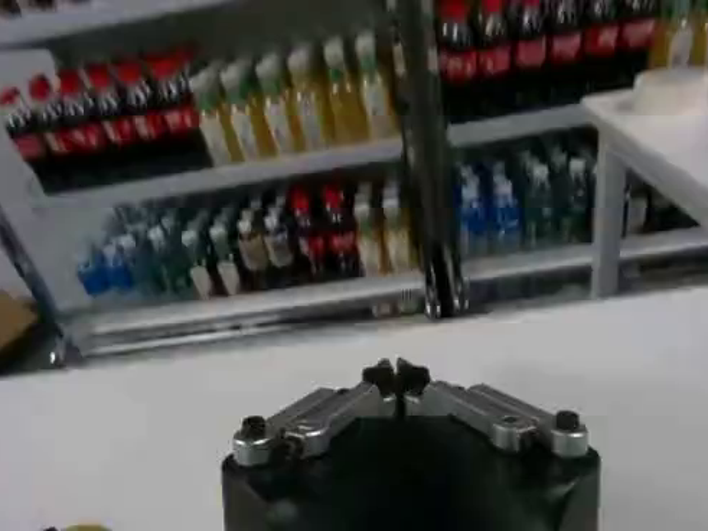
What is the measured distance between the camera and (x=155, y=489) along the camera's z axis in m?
0.276

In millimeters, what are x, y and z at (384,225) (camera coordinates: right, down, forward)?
(74, -94, 1149)

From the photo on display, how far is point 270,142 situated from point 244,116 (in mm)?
76

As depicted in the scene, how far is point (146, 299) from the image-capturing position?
49.37 inches

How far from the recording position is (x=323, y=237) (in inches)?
45.59

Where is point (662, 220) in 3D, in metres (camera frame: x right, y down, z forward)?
(0.729, -0.107, 1.080)

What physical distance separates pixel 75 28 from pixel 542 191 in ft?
3.379

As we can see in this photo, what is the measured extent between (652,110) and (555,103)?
0.344m

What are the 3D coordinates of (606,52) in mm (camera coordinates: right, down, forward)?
(510, -430, 937)

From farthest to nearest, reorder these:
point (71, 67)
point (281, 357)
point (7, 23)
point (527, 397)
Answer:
point (71, 67) → point (7, 23) → point (281, 357) → point (527, 397)

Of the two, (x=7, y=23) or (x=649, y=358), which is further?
(x=7, y=23)

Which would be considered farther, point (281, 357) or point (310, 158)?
point (310, 158)

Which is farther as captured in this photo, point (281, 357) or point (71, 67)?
point (71, 67)

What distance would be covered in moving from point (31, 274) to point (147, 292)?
0.255m

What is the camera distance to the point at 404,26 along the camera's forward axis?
845mm

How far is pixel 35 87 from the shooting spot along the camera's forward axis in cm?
112.7

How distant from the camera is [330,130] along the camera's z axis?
106.0 cm

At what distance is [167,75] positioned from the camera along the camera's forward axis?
105.1 cm

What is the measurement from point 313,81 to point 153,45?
1.749 ft

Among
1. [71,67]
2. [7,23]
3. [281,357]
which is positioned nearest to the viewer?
[281,357]

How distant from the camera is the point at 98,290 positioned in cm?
125.5

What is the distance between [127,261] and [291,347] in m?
1.000

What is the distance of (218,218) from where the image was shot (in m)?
1.247
